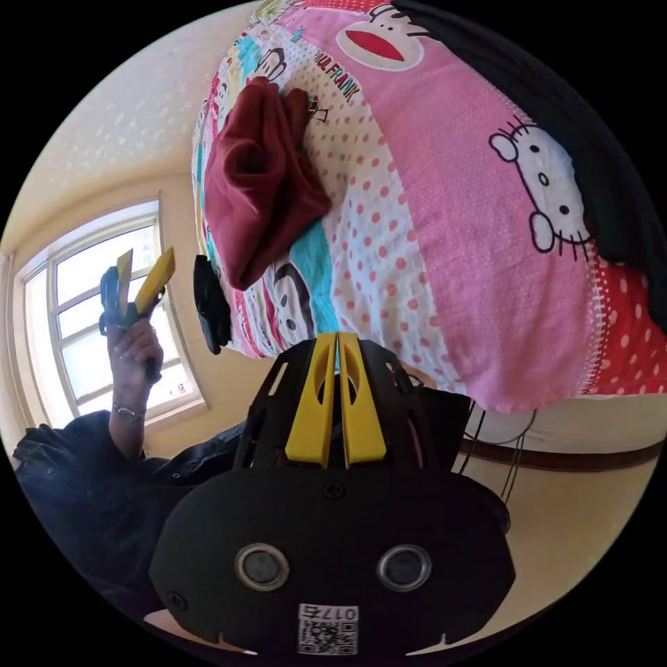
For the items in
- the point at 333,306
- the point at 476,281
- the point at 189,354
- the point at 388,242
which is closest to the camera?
the point at 476,281

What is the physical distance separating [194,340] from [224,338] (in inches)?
30.18

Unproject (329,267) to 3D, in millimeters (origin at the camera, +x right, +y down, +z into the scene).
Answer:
(-4, -73, 184)

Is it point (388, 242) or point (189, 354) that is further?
point (189, 354)

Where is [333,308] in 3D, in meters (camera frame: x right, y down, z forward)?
(0.000, -0.032, 0.190)

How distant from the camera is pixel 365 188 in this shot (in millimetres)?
121

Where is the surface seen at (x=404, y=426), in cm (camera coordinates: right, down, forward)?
(2.7, 3.2, 6.7)

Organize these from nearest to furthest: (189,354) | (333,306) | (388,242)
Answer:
(388,242) → (333,306) → (189,354)

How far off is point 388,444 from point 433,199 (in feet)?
0.424

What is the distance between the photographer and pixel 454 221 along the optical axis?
8.4 centimetres

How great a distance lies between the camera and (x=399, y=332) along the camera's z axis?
0.463 ft

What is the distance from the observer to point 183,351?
1.144m

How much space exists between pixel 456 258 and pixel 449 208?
30mm

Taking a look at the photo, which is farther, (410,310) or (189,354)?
(189,354)

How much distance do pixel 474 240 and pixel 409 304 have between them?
0.059 m

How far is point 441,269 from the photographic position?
0.328ft

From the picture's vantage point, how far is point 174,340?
1.113 metres

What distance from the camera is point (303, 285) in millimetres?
220

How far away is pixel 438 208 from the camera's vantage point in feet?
0.290

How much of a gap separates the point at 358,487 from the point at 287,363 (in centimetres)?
6.6

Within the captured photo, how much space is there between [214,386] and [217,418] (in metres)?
0.257

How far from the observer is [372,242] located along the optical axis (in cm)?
13.2

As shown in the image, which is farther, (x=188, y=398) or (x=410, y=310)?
(x=188, y=398)
